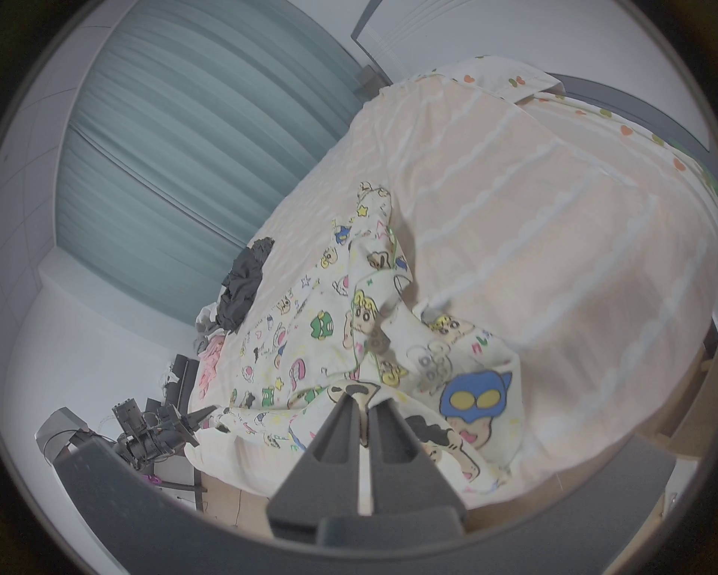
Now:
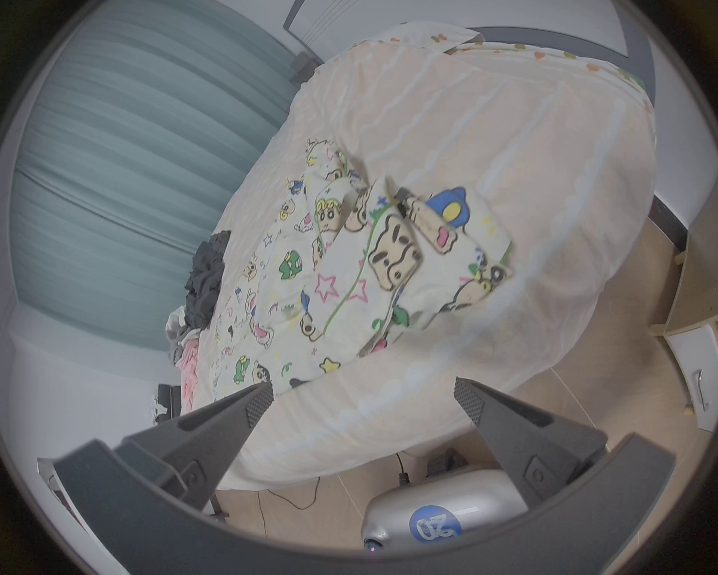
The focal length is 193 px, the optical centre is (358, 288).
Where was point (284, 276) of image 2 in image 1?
[314, 334]
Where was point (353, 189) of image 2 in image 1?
[395, 291]
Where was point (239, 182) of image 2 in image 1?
[291, 186]
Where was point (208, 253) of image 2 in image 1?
[249, 259]
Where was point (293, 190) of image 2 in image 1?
[338, 237]
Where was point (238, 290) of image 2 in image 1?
[270, 318]
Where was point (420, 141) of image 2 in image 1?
[480, 234]
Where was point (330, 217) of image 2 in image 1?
[365, 319]
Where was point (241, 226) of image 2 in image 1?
[284, 242]
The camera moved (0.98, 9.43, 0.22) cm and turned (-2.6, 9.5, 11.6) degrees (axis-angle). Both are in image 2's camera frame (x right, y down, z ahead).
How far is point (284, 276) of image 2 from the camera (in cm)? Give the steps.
Same point in image 1: (314, 334)
Lens distortion: small
Without the rotation = (314, 334) rotated by (2.6, -9.5, -11.6) degrees = (290, 338)
Shift in y = 338 - 276 = 62 px
Pixels from centre = 338 - 288 = 50 px
Depth = (focal length · move down - pixels from centre · move ahead) / shift = (193 · 9.43 - 50 · 0.22) / 62 = (1819.99 - 11) / 62 = 1808.99 / 62 = 29.2 cm
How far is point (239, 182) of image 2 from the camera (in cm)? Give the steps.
Same point in image 1: (291, 186)
Lens distortion: too large to triangulate
Depth ≈ 125.5 cm
